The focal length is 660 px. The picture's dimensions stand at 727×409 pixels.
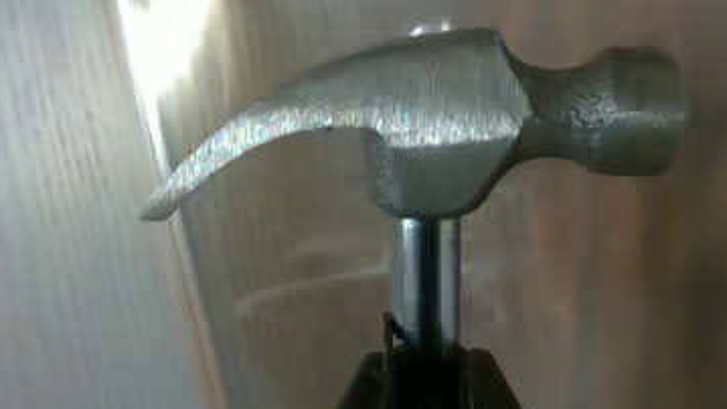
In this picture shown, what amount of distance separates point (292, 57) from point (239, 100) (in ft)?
0.061

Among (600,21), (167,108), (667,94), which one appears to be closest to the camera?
(667,94)

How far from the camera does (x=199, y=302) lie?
0.629 ft

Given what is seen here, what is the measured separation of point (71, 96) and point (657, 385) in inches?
6.92

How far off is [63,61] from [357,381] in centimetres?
14.2

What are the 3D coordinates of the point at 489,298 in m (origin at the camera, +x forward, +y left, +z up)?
(0.173, -0.033, -0.025)

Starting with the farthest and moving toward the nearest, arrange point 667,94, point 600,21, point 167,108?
1. point 167,108
2. point 600,21
3. point 667,94

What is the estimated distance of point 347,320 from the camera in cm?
18.3

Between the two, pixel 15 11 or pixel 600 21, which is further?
pixel 15 11

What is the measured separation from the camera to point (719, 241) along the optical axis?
157mm

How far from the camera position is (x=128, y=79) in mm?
182

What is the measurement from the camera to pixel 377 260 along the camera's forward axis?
0.582ft

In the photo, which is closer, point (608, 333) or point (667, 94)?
point (667, 94)

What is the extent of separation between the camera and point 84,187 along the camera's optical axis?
192 mm

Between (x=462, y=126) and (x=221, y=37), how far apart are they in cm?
11.2

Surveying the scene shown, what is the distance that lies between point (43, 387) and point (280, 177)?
0.102m

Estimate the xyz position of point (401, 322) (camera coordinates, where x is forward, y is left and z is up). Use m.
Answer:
(0.093, -0.006, -0.016)

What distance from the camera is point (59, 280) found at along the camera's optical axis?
20.0 cm

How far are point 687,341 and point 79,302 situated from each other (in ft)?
0.555

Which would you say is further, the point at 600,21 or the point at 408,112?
the point at 600,21

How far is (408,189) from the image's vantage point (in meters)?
0.083

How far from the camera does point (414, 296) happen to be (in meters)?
0.090

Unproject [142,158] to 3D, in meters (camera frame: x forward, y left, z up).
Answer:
(0.186, 0.060, 0.013)
